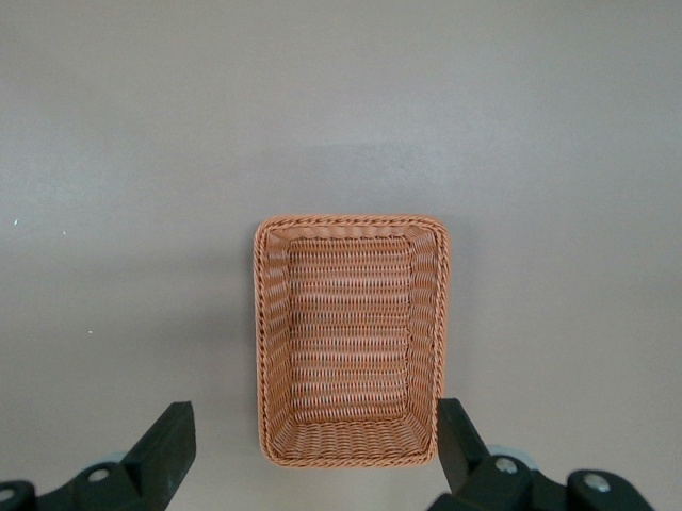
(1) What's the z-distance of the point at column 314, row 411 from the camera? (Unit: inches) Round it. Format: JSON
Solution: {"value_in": 24}
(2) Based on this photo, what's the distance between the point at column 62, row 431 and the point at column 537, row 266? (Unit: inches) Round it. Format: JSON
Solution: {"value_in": 29}
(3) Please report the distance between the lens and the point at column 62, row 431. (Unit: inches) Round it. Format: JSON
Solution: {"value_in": 24}
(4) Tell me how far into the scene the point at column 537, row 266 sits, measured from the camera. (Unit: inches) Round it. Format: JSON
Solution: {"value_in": 23}
